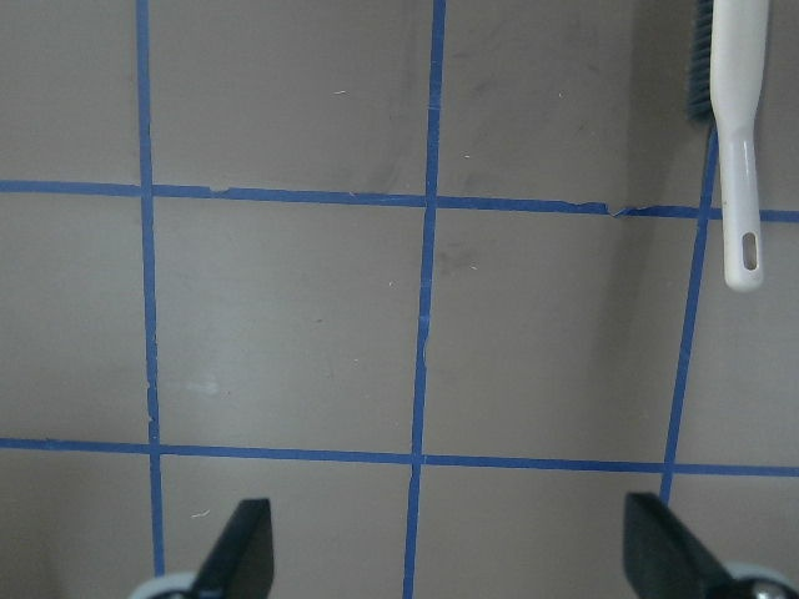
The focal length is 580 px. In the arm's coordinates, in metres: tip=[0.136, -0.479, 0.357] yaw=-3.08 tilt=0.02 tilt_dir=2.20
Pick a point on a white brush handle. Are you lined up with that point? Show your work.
White brush handle: pixel (739, 19)
Going straight down, the gripper lands at: (415, 318)
Error right in the image ≈ 0.240 m
Error up in the image ≈ 0.227 m
Image right, in the arm's axes = (cos(yaw), sin(yaw)) = (cos(-3.08), sin(-3.08)) = (-0.998, -0.062)
Image up, in the arm's axes = (-sin(yaw), cos(yaw)) = (0.062, -0.998)
Move = error right * image right + error up * image up = 0.240 * (-0.998, -0.062) + 0.227 * (0.062, -0.998) = (-0.225, -0.241) m
New position = tip + move = (0.136, -0.479) + (-0.225, -0.241) = (-0.089, -0.720) m
Length of the move = sqrt((-0.225)^2 + (-0.241)^2) = 0.330 m
Lined up (within 0.02 m)? 0.330 >= 0.02, so no
